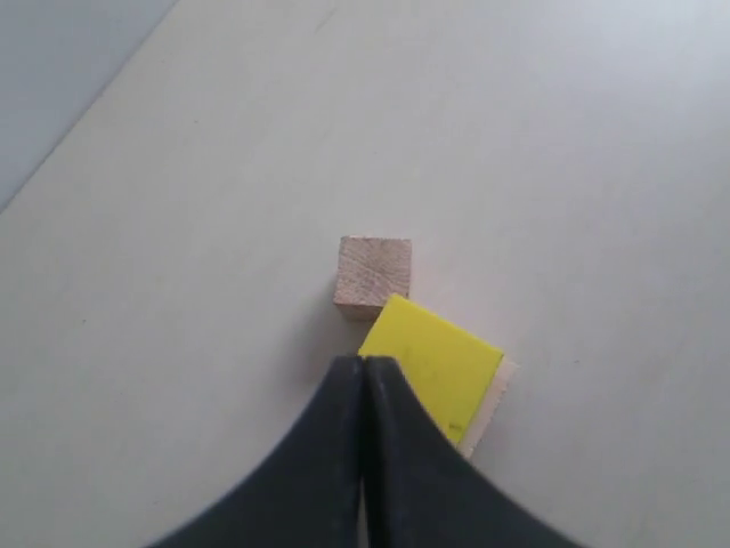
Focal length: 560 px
- Is the breadth of the smallest cube near (373, 267) smaller than 3 centimeters?
- Nope
- What distance is the smallest cube near (373, 267) from the camera at? Round it.
- 37 centimeters
